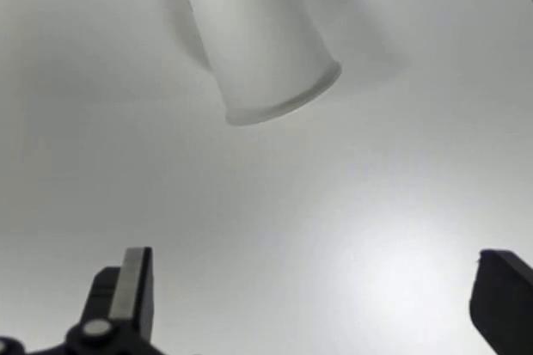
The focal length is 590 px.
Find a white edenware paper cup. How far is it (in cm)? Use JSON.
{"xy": [273, 65], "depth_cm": 33.4}
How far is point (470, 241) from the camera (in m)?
0.511
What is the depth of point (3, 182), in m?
0.434
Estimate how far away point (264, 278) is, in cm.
51.1
